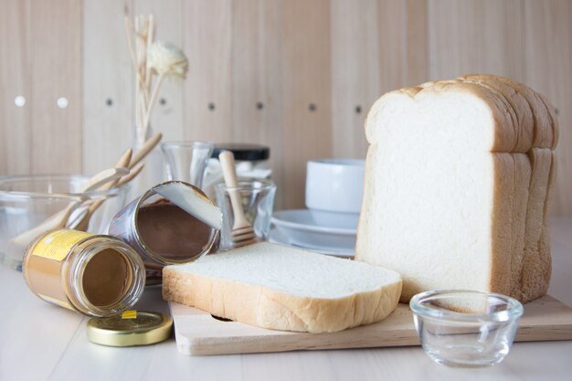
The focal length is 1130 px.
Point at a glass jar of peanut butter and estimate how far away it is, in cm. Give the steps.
Location: (84, 272)
Opposite edges: (24, 259), (143, 285)
Apparent size = sqrt((143 - 24)^2 + (285 - 259)^2) = 122 px
Physical size: about 6.8 cm
Depth = focal length * physical size / apparent size = 1130 * 6.8 / 122 = 63.0 cm
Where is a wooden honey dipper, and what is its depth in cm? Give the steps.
Location: (239, 217)
Opposite edges: (225, 151), (245, 245)
Apparent size = sqrt((245 - 225)^2 + (245 - 151)^2) = 96 px
Physical size: about 6.5 cm
Depth = focal length * physical size / apparent size = 1130 * 6.5 / 96 = 76.5 cm
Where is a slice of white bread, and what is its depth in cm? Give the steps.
Location: (285, 289)
Opposite edges: (163, 280), (398, 296)
Apparent size = sqrt((398 - 163)^2 + (296 - 280)^2) = 236 px
Physical size: about 12.9 cm
Depth = focal length * physical size / apparent size = 1130 * 12.9 / 236 = 61.8 cm
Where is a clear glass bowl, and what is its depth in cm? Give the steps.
Location: (465, 326)
Opposite edges: (415, 322), (515, 330)
Apparent size = sqrt((515 - 415)^2 + (330 - 322)^2) = 100 px
Physical size: about 5.0 cm
Depth = focal length * physical size / apparent size = 1130 * 5.0 / 100 = 56.5 cm
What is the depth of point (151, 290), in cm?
71.1
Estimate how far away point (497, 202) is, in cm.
63.7
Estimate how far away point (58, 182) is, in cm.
84.1
